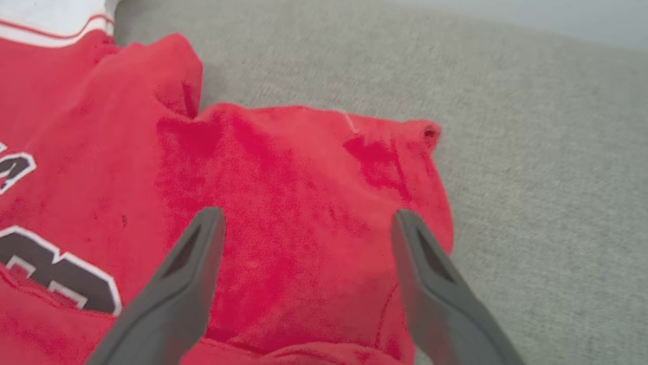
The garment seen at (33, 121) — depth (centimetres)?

23.3 centimetres

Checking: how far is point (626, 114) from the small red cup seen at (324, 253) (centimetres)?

small red cup not visible

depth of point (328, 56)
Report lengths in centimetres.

27.5 centimetres

